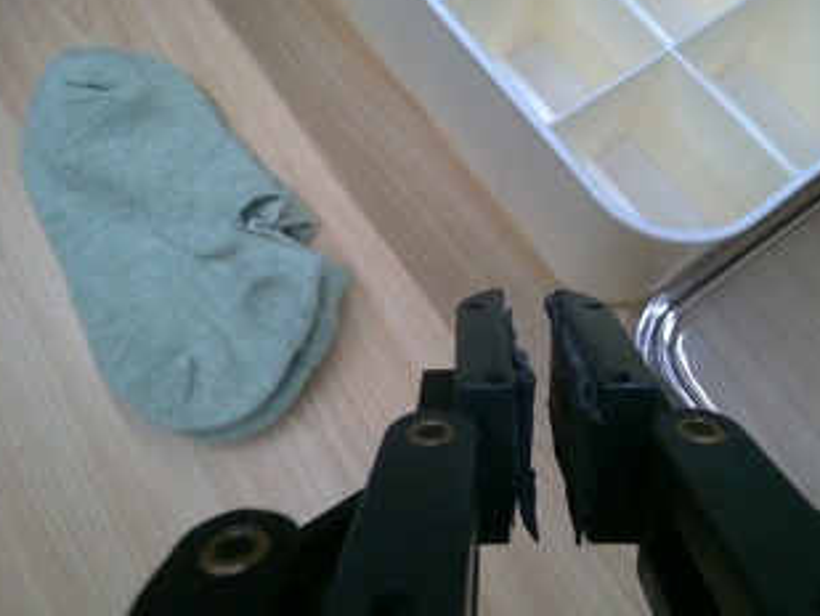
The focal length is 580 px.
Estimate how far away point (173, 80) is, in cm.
21.7
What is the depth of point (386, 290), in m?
0.207
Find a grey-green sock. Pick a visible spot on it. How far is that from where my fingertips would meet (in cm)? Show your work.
Where the fingertips would meet: pixel (524, 341), depth ≈ 11.2 cm
Grey-green sock: pixel (205, 290), depth ≈ 19.8 cm
Forward = object depth − fingertip depth = 19.8 − 11.2 = 8.6 cm
Right of the fingertips ≈ -10.3 cm
Down from the fingertips ≈ -1.1 cm
Distance = √(forward² + right² + down²) = √(8.6² + (-10.3)² + (-1.1)²) = 13.5 cm
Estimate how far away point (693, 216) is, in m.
0.217
